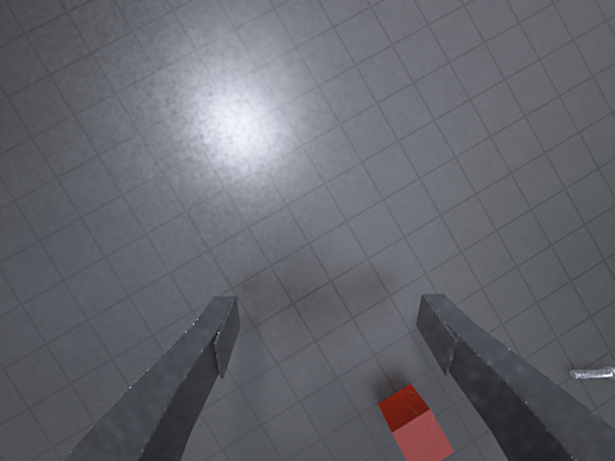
Figure out the depth difference between the bolt at pixel (x=594, y=373) and the closer block at pixel (x=414, y=426)
Report lengths in inches. Use a full sentence.
The offset in depth of the bolt at pixel (x=594, y=373) relative to the block at pixel (x=414, y=426) is 0.9 inches.
What's the depth to the spot at pixel (x=163, y=315)? Report lengths in inches. Use a full sentence.
In camera coordinates, the spot at pixel (x=163, y=315) has a depth of 5.3 inches.
What's the as-the-crow-flies distance from the bolt at pixel (x=594, y=373) to the block at pixel (x=414, y=426)? Report lengths in inches. Use a full sentence.
The real-world distance between the bolt at pixel (x=594, y=373) and the block at pixel (x=414, y=426) is approximately 4.6 inches.
depth from camera for the spot at pixel (x=347, y=60)
Report lengths in inches. Use a full sentence.
Measured from the camera, the spot at pixel (x=347, y=60) is 5.5 inches away.
